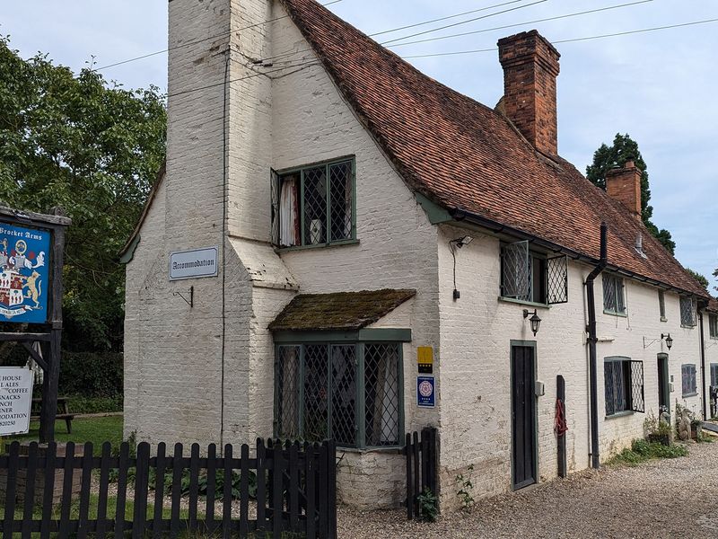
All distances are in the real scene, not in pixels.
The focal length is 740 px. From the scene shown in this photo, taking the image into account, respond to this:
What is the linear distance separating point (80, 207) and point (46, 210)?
86 cm

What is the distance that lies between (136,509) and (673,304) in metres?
17.5

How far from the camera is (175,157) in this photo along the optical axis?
12078mm

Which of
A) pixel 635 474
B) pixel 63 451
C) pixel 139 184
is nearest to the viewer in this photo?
pixel 63 451

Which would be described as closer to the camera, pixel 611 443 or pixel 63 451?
pixel 63 451

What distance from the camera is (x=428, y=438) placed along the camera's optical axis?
966cm

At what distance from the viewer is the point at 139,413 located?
1209cm

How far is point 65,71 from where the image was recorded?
22297 millimetres

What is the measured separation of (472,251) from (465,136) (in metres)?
4.21

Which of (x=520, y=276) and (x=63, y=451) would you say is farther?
(x=520, y=276)

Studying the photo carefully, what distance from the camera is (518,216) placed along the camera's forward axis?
40.3ft

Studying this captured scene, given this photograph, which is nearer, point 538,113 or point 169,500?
point 169,500

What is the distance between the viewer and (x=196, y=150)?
1173cm

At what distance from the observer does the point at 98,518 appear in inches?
293

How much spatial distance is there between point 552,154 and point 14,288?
45.8ft

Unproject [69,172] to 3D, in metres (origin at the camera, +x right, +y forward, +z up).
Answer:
(-8.62, 21.92, 2.90)

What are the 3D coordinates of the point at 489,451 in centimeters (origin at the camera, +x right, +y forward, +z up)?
(193, 1088, -269)

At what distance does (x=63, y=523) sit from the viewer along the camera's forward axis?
7.36 m

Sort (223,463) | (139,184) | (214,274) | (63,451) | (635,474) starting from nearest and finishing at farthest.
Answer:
(223,463), (63,451), (214,274), (635,474), (139,184)

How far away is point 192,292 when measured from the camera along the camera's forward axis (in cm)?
1153

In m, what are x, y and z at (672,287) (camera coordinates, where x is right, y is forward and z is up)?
(8.31, 19.50, -0.49)

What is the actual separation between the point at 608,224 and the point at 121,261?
40.7ft

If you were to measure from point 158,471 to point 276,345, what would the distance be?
138 inches
